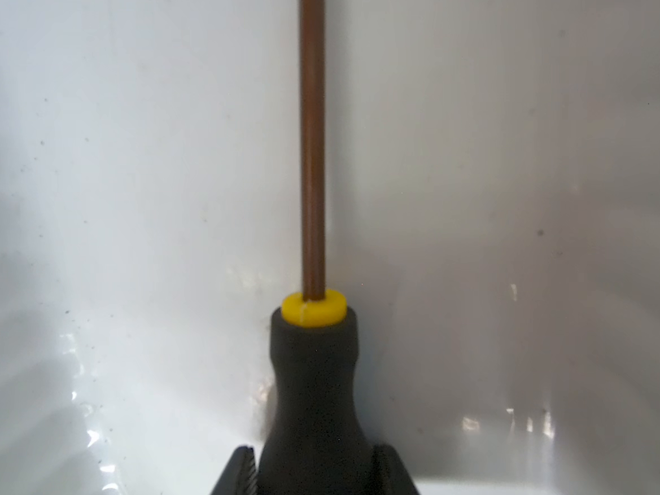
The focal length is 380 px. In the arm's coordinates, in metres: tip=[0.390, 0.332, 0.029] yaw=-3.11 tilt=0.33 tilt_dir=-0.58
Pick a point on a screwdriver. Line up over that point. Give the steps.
Screwdriver: at (313, 483)
Spot straight below the gripper: (319, 467)
Gap right in the image ≈ 0.002 m
Gap up in the image ≈ 0.010 m (as if seen from straight overhead; perspective puts the point's pixel below the landing spot)
Image right, in the arm's axes = (cos(yaw), sin(yaw)) = (cos(-3.11), sin(-3.11)) = (-1.000, -0.032)
Image up, in the arm's axes = (-sin(yaw), cos(yaw)) = (0.032, -1.000)
Move = gap right × image right + gap up × image up = 0.002 × (-1.000, -0.032) + 0.010 × (0.032, -1.000) = (-0.002, -0.010) m
New position = tip + move = (0.390, 0.332) + (-0.002, -0.010) = (0.388, 0.322) m
Length of the move = √((-0.002)² + (-0.010)²) = 0.010 m
Lined up before moving (within 0.02 m)? 0.010 < 0.02, so yes
